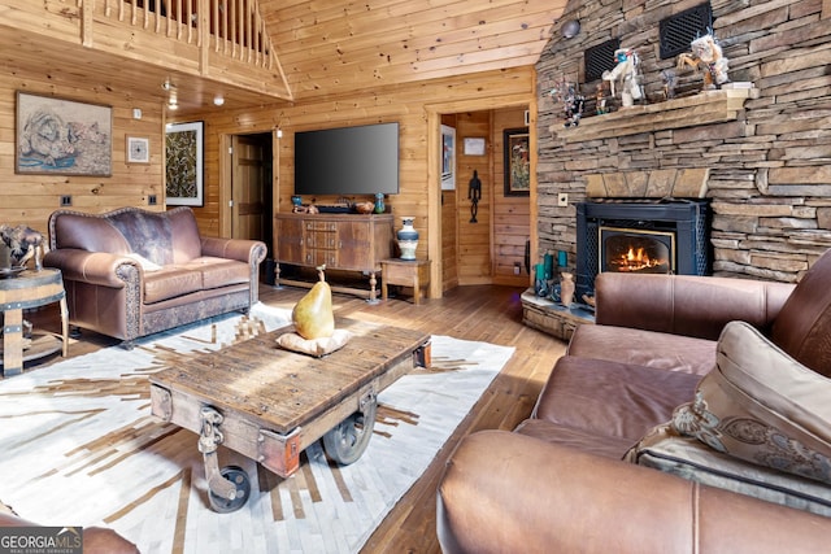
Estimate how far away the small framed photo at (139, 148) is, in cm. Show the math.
Edge pixels: (138, 137), (138, 163)
Real size ≈ 31.8 cm
Size in pixels = 163 − 137 = 26 px
Focal length ≈ 480 px
Depth = focal length × real size / size in pixels = 480 × 31.8 / 26 = 587.1 cm
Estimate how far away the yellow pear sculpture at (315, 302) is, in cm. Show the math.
Edge pixels: (318, 267), (325, 337)
Real size ≈ 29.9 cm
Size in pixels = √((325 − 318)² + (337 − 267)²) = 70 px
Depth = focal length × real size / size in pixels = 480 × 29.9 / 70 = 205.0 cm
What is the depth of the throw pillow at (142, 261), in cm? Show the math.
Edge pixels: (128, 254), (158, 270)
Real size ≈ 27.6 cm
Size in pixels = √((158 − 128)² + (270 − 254)²) = 34 px
Depth = focal length × real size / size in pixels = 480 × 27.6 / 34 = 389.6 cm
